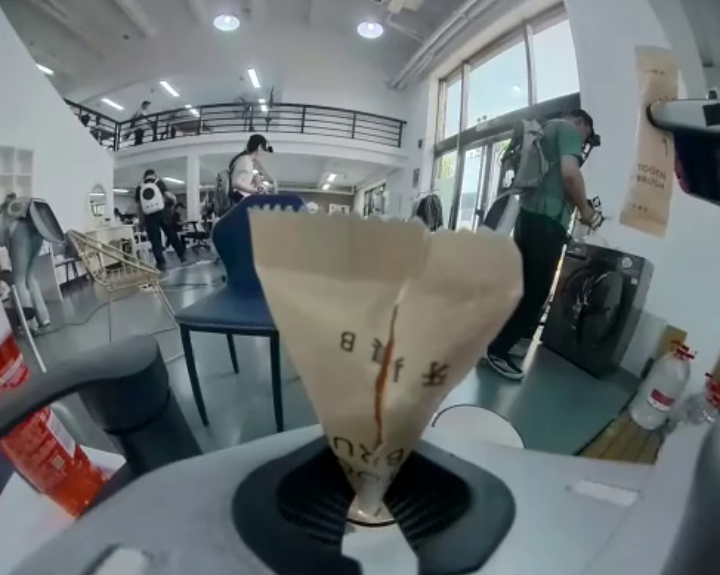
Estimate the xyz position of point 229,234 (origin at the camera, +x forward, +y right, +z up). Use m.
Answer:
(0.856, -0.544, 0.233)

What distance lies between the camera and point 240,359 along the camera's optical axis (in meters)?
1.08

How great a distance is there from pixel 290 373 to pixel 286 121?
5.80 m

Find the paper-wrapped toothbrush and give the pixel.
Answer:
[380,339]

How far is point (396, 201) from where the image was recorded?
219.06 inches

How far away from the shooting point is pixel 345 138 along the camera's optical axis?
475.9 centimetres

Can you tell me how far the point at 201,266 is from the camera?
310.0 centimetres

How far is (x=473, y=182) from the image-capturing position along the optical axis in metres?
3.69

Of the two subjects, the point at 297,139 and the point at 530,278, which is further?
the point at 297,139

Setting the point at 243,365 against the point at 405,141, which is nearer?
the point at 243,365

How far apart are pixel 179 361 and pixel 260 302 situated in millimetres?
744

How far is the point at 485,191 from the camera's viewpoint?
341.1 cm

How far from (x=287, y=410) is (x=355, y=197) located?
6422mm

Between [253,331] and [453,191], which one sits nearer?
[253,331]

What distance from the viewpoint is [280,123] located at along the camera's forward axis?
14.964ft

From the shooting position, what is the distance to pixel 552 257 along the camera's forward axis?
0.89 meters

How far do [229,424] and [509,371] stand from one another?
4.719ft

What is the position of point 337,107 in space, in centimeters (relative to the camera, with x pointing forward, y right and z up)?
(455.6, -51.6, 429.3)
